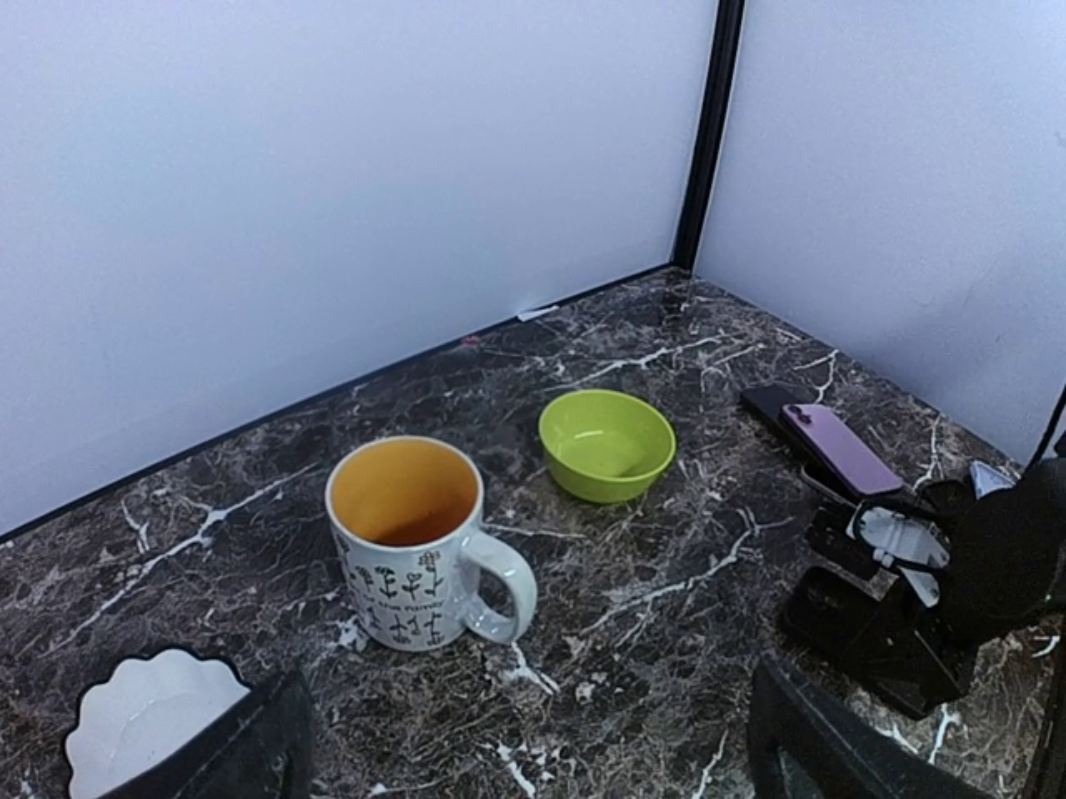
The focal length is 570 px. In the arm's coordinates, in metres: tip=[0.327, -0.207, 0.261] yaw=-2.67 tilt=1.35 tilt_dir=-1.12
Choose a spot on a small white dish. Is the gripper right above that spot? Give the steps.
Small white dish: pixel (139, 716)
Where the gripper would land: below the image
Error right in the image ≈ -0.227 m
Error up in the image ≈ 0.055 m
Image right, in the arm's axes = (cos(yaw), sin(yaw)) = (cos(-2.67), sin(-2.67)) = (-0.891, -0.454)
Image up, in the arm's axes = (-sin(yaw), cos(yaw)) = (0.454, -0.891)
Move = error right × image right + error up × image up = -0.227 × (-0.891, -0.454) + 0.055 × (0.454, -0.891) = (0.227, 0.054) m
Goal = tip + move = (0.327, -0.207) + (0.227, 0.054) = (0.554, -0.153) m
Length of the move = √(0.227² + 0.054²) = 0.233 m
Lined up (within 0.02 m)? 0.233 ≥ 0.02, so no
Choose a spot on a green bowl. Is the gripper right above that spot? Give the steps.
Green bowl: pixel (608, 441)
Where the gripper would land: below the image
Error right in the image ≈ 0.093 m
Error up in the image ≈ 0.345 m
Image right, in the arm's axes = (cos(yaw), sin(yaw)) = (cos(-2.67), sin(-2.67)) = (-0.891, -0.454)
Image up, in the arm's axes = (-sin(yaw), cos(yaw)) = (0.454, -0.891)
Move = error right × image right + error up × image up = 0.093 × (-0.891, -0.454) + 0.345 × (0.454, -0.891) = (0.074, -0.350) m
Goal = tip + move = (0.327, -0.207) + (0.074, -0.350) = (0.401, -0.557) m
Length of the move = √(0.074² + (-0.350)²) = 0.358 m
Lined up (within 0.02 m)? 0.358 ≥ 0.02, so no
